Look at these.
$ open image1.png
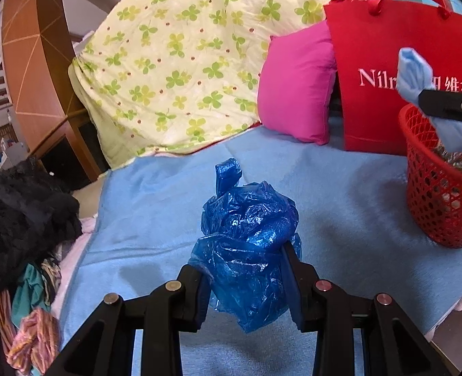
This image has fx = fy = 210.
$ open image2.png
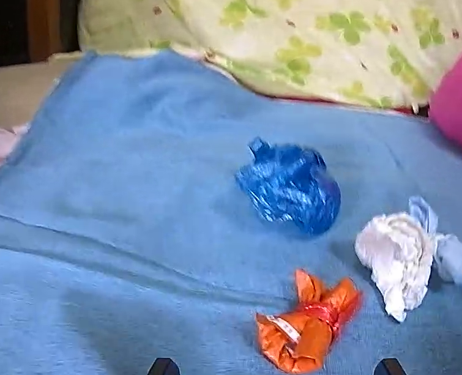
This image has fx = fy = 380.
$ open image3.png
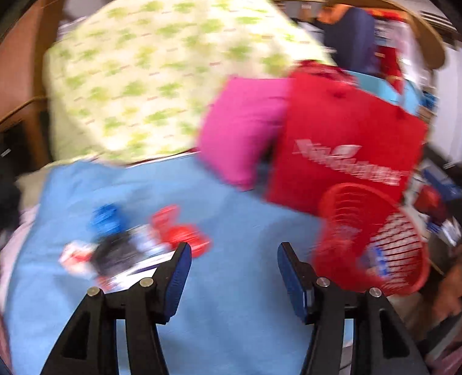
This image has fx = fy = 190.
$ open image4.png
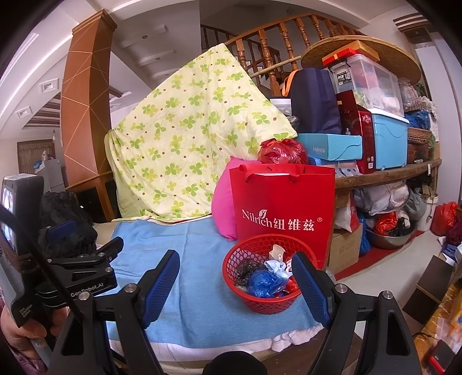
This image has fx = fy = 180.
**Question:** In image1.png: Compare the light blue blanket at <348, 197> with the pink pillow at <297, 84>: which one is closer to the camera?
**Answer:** It's the light blue blanket.

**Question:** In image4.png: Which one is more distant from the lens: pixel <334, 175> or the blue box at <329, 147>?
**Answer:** That's the blue box at <329, 147>.

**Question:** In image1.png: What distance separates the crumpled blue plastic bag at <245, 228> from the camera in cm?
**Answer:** Around 10.6 centimeters.

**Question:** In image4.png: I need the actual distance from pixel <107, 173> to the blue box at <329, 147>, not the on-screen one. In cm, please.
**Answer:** approx 152.2 centimeters

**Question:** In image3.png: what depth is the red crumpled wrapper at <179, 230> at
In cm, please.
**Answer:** Depth: 31.8 centimeters.

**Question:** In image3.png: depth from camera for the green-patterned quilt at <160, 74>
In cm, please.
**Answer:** It's about 81.6 centimeters away.

